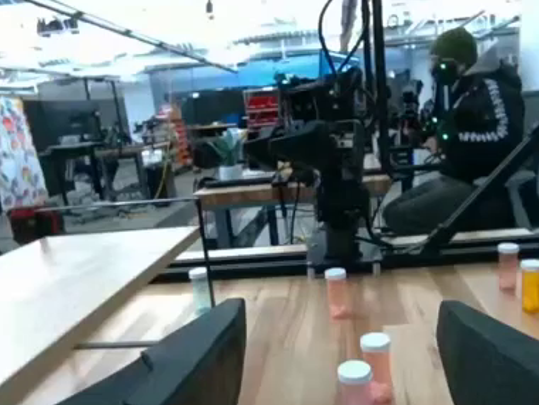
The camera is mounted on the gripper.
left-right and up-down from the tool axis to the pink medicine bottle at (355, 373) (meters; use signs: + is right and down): 0.025, 0.163
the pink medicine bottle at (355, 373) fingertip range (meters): 0.265
